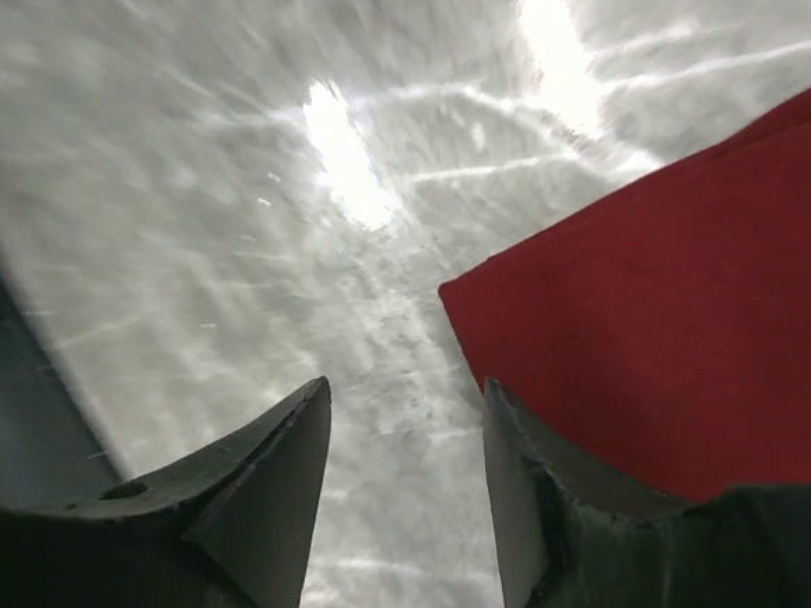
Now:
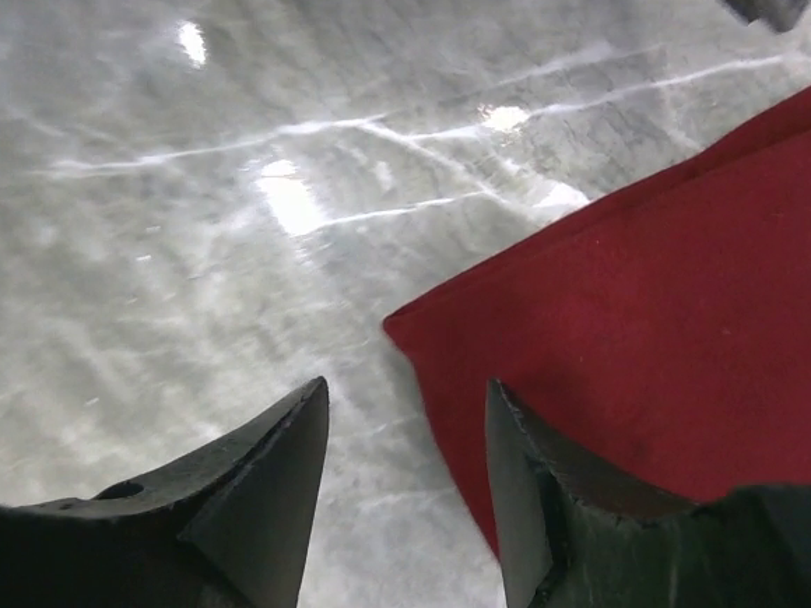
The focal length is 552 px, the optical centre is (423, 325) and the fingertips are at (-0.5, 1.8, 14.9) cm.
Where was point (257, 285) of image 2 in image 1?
[359, 230]
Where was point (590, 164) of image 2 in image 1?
[670, 132]
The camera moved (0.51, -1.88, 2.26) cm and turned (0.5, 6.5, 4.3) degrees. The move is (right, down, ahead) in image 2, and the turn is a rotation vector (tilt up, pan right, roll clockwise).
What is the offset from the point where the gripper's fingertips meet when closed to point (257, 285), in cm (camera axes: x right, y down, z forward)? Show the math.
In image 1: (359, 230)
Lens distortion: small
Without the rotation = (359, 230) rotated by (-0.5, -6.5, -4.3) degrees = (288, 241)
Disparity in y = 241 − 285 = -44 px
Pixels from centre = 241 − 325 = -84 px
Depth = (focal length × move down − pixels from centre × move ahead) ÷ disparity = (552 × (-1.88) − (-84) × 2.26) ÷ (-44) = (-1037.76 − (-189.84)) ÷ (-44) = -847.92 ÷ (-44) = 19.3 cm
Right of the camera = (x − centre x) × depth ÷ focal length = (257 − 423) × 19.3 ÷ 552 = -5.8 cm
Down from the camera = (y − centre y) × depth ÷ focal length = (285 − 325) × 19.3 ÷ 552 = -1.4 cm
From the fingertips = (right, down, depth) − fingertips = (-5.8, -1.4, 19.3) − (-0.5, 1.8, 14.9) = (-5.3, -3.2, 4.4) cm
Between the fingers? no
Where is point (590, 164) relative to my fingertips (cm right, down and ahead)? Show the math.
In image 1: (670, 132)
Lens distortion: small
Without the rotation = (670, 132) rotated by (-0.5, -6.5, -4.3) degrees = (584, 130)
Disparity in y = 130 − 164 = -34 px
Pixels from centre = 130 − 325 = -195 px
Depth = (focal length × move down − pixels from centre × move ahead) ÷ disparity = (552 × (-1.88) − (-195) × 2.26) ÷ (-34) = (-1037.76 − (-440.7)) ÷ (-34) = -597.06 ÷ (-34) = 17.6 cm
Right of the camera = (x − centre x) × depth ÷ focal length = (590 − 423) × 17.6 ÷ 552 = 5.3 cm
Down from the camera = (y − centre y) × depth ÷ focal length = (164 − 325) × 17.6 ÷ 552 = -5.1 cm
From the fingertips = (right, down, depth) − fingertips = (5.3, -5.1, 17.6) − (-0.5, 1.8, 14.9) = (5.8, -6.9, 2.7) cm
Between the fingers? no
